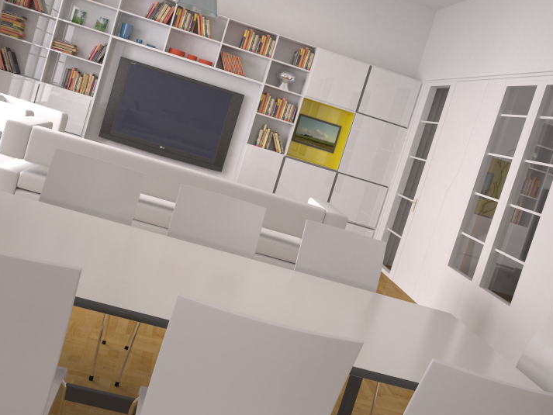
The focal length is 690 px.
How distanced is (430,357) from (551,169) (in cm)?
350

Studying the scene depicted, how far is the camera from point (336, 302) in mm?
2943

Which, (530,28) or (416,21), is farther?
(416,21)

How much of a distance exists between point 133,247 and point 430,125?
22.3ft

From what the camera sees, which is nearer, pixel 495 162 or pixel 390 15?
pixel 495 162

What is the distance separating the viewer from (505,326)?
5.46 meters

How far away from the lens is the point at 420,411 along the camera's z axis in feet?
5.91

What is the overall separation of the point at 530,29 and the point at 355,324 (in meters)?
4.81

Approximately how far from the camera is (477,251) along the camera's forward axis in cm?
637

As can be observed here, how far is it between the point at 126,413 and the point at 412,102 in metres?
7.18

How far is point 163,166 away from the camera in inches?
200

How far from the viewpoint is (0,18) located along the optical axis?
8.40 meters

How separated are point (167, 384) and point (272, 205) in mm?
3530

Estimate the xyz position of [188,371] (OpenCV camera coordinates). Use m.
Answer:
(-0.22, 0.41, 1.71)

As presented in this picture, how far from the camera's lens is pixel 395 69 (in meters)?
9.41

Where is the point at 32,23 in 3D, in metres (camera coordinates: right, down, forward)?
(-3.08, -2.33, 8.67)

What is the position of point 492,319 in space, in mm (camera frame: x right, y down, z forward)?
(1781, 928, 5691)

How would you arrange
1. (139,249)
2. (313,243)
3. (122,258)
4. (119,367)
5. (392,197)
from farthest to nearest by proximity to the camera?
1. (392,197)
2. (313,243)
3. (119,367)
4. (139,249)
5. (122,258)

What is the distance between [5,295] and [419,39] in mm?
8594

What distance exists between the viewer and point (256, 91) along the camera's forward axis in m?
9.15

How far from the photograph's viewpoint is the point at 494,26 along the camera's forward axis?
23.9 feet

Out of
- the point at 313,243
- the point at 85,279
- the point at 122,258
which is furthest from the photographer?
the point at 313,243
